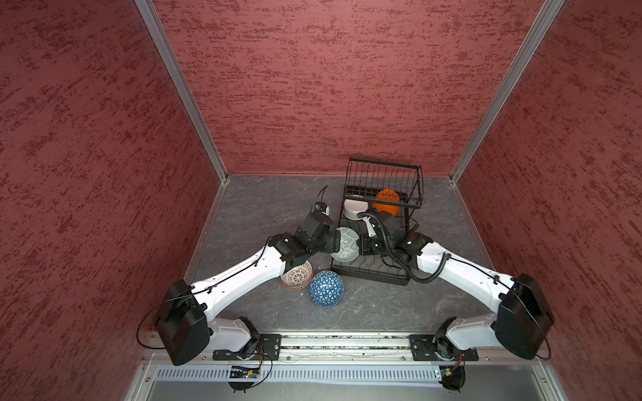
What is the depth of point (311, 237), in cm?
59.9
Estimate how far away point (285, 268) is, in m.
0.55
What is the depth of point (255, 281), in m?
0.50
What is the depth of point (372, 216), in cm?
62.3
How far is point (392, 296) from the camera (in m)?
0.86
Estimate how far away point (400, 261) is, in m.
0.59
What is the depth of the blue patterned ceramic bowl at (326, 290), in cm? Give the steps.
Edges: (313, 302), (339, 277)
True size ≈ 11.9 cm
Apparent size = √((339 − 313)² + (302 − 277)²) = 36 px
Focal length ≈ 240 px
Depth = focal length × true size ÷ apparent size = 240 × 11.9 ÷ 36 = 79.3 cm
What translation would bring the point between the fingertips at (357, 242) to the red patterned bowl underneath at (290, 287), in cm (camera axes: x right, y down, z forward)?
-22.8, 14.4, -3.2
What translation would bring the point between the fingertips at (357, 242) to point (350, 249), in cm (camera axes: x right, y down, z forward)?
-2.4, 2.8, 1.8
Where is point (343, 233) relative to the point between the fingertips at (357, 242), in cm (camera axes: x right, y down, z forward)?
-4.8, -3.0, 2.0
